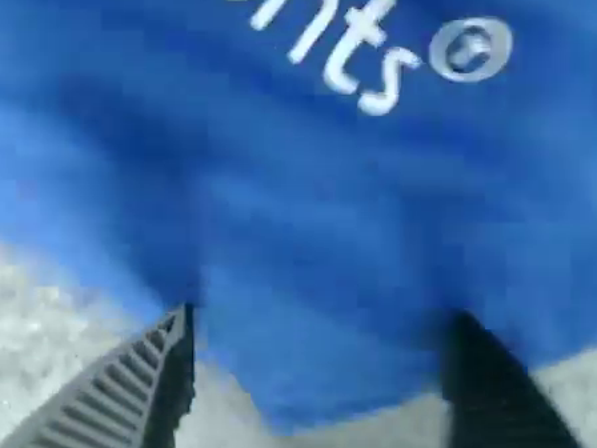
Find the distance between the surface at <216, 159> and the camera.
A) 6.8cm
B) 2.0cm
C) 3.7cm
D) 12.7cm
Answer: D) 12.7cm
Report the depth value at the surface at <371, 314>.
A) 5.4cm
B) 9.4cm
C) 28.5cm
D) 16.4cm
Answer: D) 16.4cm
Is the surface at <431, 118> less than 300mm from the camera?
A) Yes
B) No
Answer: A) Yes
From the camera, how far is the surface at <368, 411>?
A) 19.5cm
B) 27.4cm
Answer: A) 19.5cm
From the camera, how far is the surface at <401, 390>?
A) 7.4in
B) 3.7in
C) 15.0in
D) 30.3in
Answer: A) 7.4in
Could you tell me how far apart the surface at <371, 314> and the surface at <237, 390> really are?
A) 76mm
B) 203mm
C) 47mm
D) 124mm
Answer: C) 47mm
